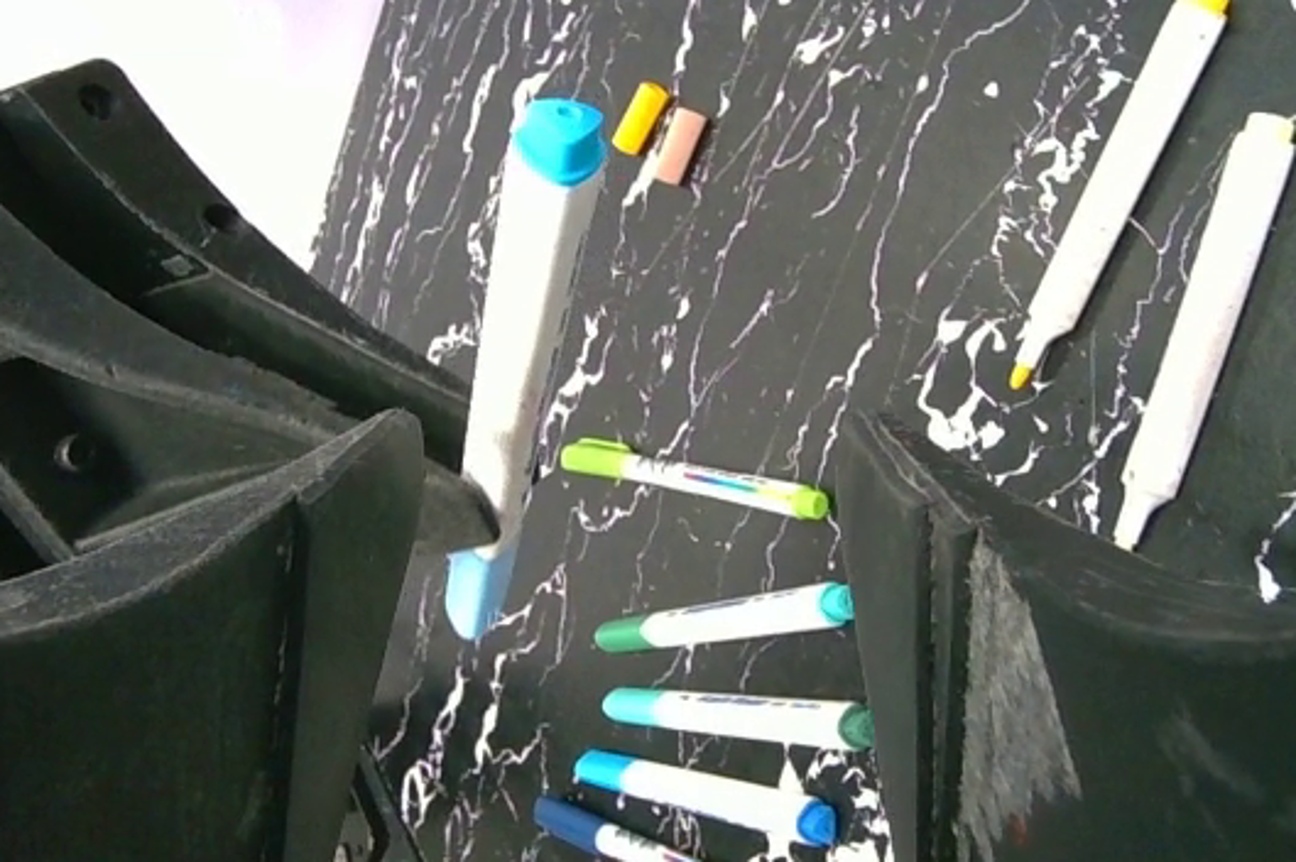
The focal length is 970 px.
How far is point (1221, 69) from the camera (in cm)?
23.9
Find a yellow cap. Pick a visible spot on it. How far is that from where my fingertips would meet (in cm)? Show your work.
Where the fingertips would meet: pixel (627, 426), depth ≈ 14.9 cm
Yellow cap: pixel (648, 101), depth ≈ 41.0 cm
Ahead = object depth − fingertip depth = 41.0 − 14.9 = 26.1 cm
Right of the fingertips ≈ -0.6 cm
Down from the fingertips ≈ -10.9 cm
Straight-line distance = √(ahead² + right² + down²) = √(26.1² + (-0.6)² + (-10.9)²) = 28.3 cm
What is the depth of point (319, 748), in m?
0.101
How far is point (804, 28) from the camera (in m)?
0.357
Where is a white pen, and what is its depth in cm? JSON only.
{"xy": [1186, 37], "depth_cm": 23.7}
